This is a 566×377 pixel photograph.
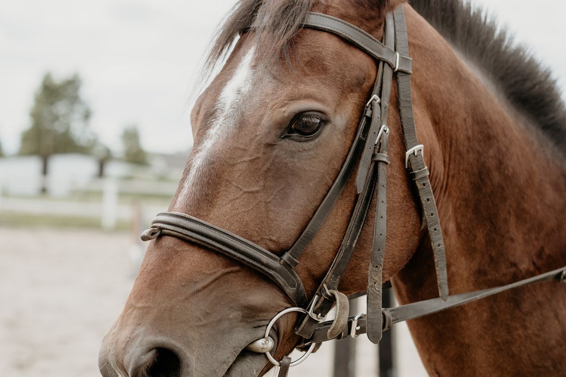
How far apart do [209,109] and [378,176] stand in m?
0.69

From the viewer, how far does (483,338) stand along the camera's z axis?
84.4 inches

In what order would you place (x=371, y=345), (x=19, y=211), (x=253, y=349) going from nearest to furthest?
(x=253, y=349) → (x=371, y=345) → (x=19, y=211)

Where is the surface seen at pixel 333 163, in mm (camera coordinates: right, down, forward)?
(185, -91, 1736)

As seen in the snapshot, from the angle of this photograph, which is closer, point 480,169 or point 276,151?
point 276,151

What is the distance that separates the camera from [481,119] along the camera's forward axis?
218cm

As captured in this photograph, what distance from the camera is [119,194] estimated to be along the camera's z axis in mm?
26922

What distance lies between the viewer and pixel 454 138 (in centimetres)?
211

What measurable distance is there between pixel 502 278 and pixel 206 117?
1.52 meters

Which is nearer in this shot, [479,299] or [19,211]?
[479,299]

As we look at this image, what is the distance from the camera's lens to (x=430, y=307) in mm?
1992

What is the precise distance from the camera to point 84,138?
44.9 meters

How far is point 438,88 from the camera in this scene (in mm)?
2066

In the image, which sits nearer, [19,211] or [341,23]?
[341,23]

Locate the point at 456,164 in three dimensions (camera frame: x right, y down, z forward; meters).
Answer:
(0.79, -0.11, 2.14)

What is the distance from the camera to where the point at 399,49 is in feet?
6.39

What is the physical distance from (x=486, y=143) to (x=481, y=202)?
0.90 ft

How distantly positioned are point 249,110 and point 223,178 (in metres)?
0.27

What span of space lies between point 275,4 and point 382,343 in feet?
8.80

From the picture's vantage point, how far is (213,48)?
6.76ft

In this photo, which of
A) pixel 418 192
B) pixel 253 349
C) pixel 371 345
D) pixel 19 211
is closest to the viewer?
pixel 253 349

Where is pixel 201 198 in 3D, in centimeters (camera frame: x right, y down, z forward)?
(-28, 4, 165)

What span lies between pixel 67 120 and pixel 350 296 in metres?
46.6
